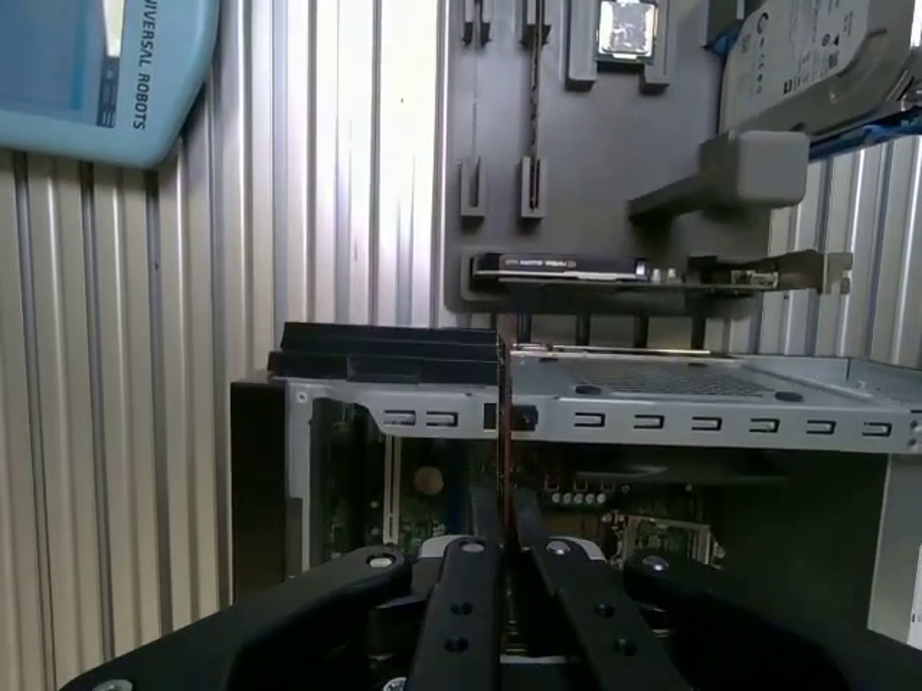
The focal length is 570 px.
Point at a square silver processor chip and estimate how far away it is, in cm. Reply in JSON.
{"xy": [636, 29], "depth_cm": 33.7}
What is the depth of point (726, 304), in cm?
37.8
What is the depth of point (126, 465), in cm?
37.4
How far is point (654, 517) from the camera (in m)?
0.373
